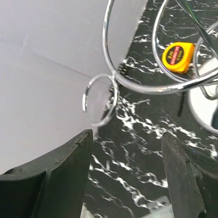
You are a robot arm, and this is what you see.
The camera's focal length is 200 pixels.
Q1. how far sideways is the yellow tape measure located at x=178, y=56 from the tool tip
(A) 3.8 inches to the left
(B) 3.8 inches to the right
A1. B

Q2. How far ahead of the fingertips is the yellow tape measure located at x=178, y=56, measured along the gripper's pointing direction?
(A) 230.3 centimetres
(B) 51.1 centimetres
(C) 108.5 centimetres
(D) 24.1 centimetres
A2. D

